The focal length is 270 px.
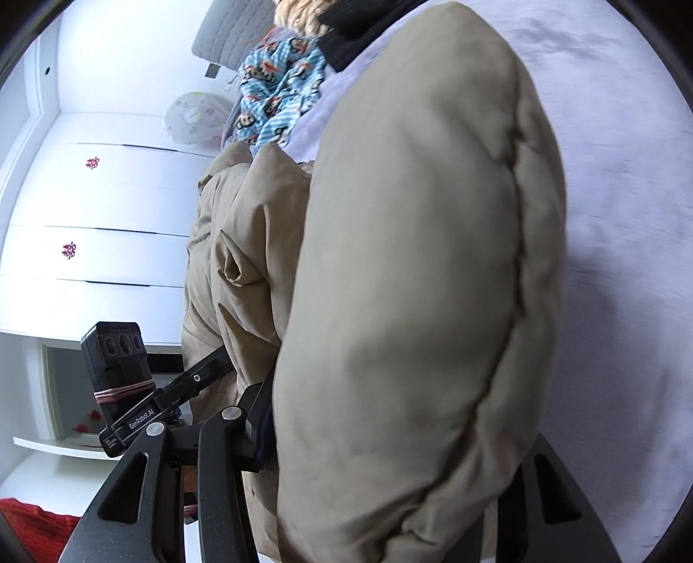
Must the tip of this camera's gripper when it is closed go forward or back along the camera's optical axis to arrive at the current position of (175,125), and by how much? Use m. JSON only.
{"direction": "forward", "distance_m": 1.225}

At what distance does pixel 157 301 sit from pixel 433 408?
5.983 ft

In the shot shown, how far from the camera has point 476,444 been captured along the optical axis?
0.048m

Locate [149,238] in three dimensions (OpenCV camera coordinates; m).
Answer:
(-1.282, -0.385, 1.427)

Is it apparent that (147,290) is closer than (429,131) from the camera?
No

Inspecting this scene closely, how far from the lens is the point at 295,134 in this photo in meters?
0.472

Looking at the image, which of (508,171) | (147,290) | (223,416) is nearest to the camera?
(508,171)

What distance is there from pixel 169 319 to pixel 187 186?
39.34 inches

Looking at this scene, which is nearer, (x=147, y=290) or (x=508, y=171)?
(x=508, y=171)

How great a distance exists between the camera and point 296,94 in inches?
18.81

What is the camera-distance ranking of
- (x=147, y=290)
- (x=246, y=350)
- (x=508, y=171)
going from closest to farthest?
(x=508, y=171), (x=246, y=350), (x=147, y=290)

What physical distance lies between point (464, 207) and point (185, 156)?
229.3 cm

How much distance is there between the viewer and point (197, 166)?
170.3 centimetres

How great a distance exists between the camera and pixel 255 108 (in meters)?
0.550

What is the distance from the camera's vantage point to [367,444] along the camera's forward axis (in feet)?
0.173

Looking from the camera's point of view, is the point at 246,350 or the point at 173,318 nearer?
the point at 246,350

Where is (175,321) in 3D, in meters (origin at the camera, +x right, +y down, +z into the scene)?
(-1.065, 0.168, 1.484)

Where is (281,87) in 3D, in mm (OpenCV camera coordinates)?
(-157, -560, 541)

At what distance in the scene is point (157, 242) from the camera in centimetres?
146.3

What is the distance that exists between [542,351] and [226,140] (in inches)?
54.64

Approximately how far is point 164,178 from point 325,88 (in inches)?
68.79

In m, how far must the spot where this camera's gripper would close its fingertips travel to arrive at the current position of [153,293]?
1.763

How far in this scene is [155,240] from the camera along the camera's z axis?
145.6 cm

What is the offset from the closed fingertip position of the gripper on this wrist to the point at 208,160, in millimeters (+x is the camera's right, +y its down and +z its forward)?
(-1069, -1138, 1637)

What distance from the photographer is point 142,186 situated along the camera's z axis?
4.613 feet

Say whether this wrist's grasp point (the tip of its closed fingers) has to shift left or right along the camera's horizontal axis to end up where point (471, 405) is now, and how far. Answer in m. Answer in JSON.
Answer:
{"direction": "right", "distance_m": 0.026}

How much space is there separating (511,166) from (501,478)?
2.86 inches
